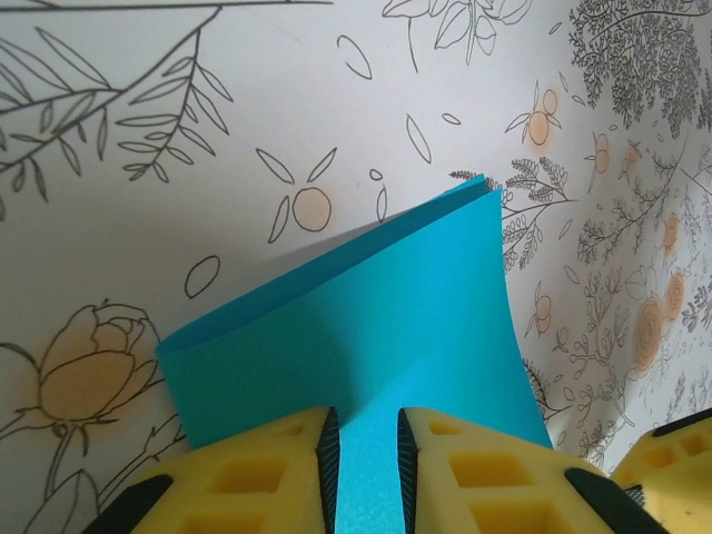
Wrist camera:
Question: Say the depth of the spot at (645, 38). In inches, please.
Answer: roughly 7.2 inches

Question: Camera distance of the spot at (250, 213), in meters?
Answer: roughly 0.080 meters

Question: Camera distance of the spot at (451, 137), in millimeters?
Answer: roughly 113 millimeters

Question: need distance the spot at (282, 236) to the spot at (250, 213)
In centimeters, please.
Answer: roughly 0.8 centimeters

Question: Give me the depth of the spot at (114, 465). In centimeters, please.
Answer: roughly 7.0 centimeters

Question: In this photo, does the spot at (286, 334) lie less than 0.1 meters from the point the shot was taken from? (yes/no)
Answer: yes

